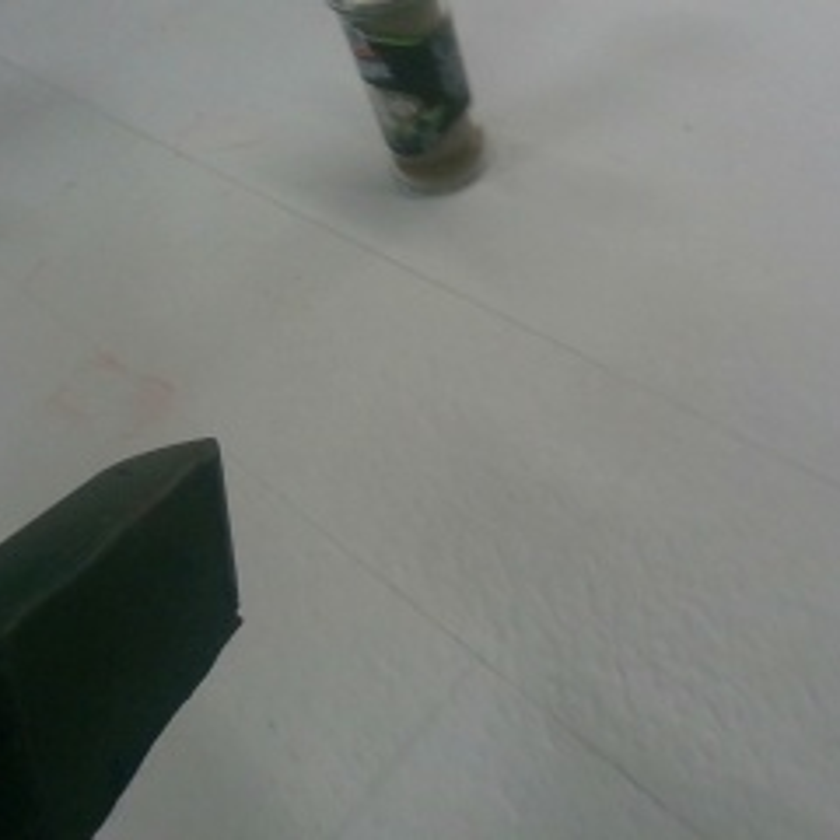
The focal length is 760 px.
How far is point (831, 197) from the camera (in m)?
0.268
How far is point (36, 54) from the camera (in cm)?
43.3
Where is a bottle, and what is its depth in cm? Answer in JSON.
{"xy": [421, 96], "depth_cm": 26.7}
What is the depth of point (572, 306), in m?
0.258
